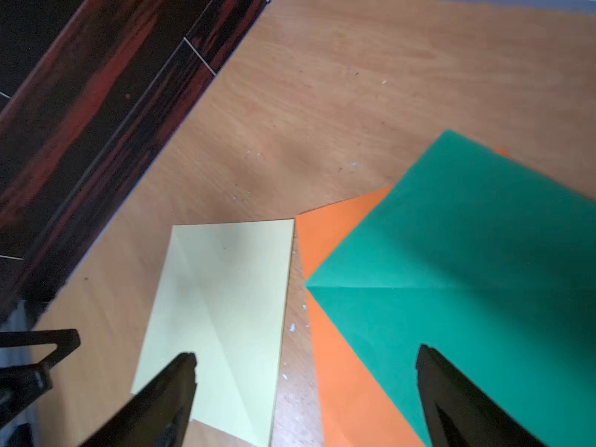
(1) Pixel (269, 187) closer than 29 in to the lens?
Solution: Yes.
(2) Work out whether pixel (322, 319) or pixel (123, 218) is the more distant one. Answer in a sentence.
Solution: My answer is pixel (123, 218).
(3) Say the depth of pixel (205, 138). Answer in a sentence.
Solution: It's 15.3 in away.
